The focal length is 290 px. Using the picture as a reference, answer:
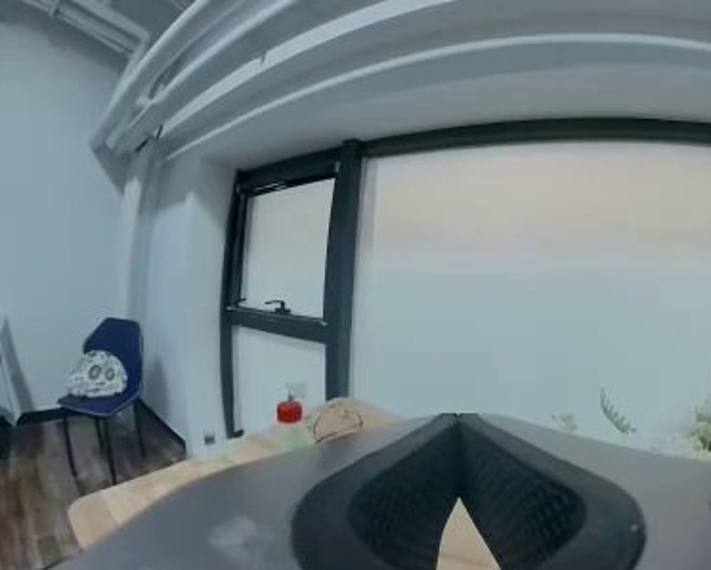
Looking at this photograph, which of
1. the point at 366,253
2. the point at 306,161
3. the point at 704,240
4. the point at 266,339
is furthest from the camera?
the point at 266,339

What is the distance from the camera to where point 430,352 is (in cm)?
109.4

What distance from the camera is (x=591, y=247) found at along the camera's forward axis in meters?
0.755

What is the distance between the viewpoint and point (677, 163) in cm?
55.4

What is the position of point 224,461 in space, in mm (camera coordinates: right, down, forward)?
(-293, 363, 574)

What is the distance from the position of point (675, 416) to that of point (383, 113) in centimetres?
155.9

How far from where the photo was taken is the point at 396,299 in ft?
3.906

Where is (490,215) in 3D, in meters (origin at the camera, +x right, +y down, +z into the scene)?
(0.489, -0.265, 0.974)

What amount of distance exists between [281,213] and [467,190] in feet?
3.322

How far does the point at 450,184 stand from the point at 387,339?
0.691m

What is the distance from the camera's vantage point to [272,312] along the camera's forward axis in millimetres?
1607

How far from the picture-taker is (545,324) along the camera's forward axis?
0.842m

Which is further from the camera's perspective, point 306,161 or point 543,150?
point 306,161

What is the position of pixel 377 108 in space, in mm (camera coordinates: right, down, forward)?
(50, -653, 985)

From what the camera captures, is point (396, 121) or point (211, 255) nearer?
point (396, 121)

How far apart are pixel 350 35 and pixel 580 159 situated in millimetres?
958

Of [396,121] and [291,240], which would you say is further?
[291,240]

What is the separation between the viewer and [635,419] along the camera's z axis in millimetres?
632

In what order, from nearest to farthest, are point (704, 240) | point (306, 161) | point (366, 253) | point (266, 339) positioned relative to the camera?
point (704, 240) → point (366, 253) → point (306, 161) → point (266, 339)

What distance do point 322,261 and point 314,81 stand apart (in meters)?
0.799

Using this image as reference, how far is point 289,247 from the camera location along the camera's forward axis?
5.152 ft

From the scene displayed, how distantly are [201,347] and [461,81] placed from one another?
1832mm

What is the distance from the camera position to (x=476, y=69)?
70.2cm
